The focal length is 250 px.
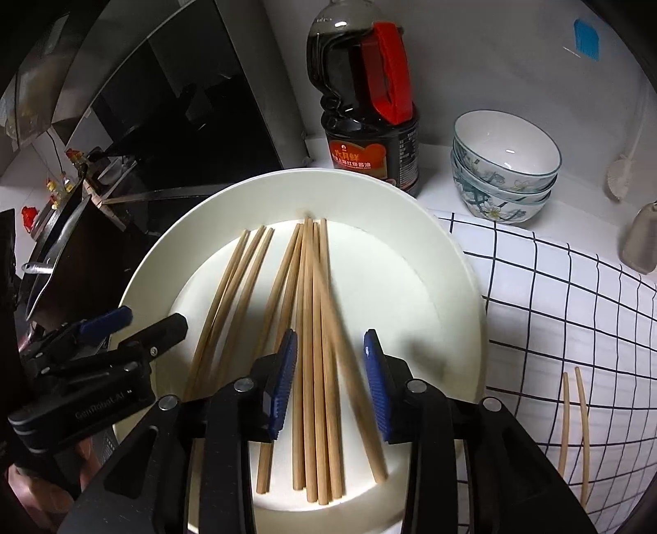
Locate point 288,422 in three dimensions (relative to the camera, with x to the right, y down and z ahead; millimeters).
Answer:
(-30, 100, 156)

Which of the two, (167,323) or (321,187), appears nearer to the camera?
(167,323)

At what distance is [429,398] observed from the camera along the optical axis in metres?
0.069

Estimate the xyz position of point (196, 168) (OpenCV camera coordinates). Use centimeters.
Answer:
(-22.4, -18.7, 35.2)

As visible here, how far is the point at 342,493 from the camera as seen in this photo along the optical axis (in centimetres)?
12.3

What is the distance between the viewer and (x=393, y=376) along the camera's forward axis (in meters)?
0.084

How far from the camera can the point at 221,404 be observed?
0.064 meters

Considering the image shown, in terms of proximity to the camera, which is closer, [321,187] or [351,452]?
[351,452]

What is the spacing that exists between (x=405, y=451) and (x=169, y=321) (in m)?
0.174

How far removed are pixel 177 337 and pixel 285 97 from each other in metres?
0.306

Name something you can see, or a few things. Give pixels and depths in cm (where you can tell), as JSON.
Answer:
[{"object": "white counter", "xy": [444, 193], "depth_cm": 26.9}, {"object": "white cloth", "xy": [554, 296]}]

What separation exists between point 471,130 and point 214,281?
0.299m

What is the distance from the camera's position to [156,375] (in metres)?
0.194

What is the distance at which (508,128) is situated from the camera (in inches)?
7.08

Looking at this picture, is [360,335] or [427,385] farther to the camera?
[360,335]

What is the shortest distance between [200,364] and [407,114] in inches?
11.06

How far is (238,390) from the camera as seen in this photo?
72mm

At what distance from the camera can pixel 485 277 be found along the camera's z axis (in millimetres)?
199
